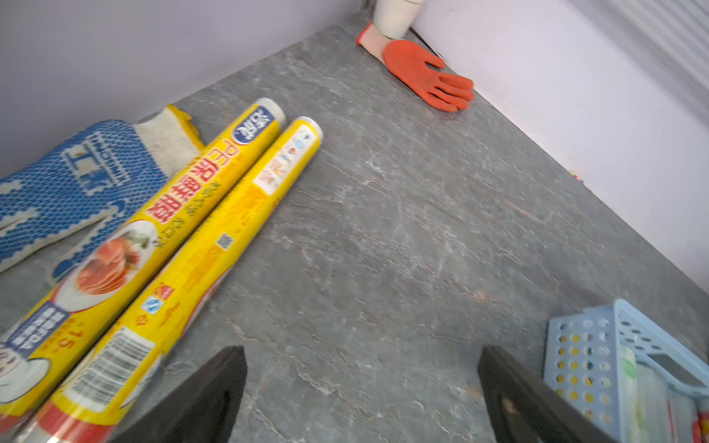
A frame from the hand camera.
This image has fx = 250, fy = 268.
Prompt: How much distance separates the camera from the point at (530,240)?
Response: The camera is 38.7 cm from the point at (530,240).

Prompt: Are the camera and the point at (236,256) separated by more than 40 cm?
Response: No.

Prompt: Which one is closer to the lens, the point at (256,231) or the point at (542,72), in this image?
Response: the point at (256,231)

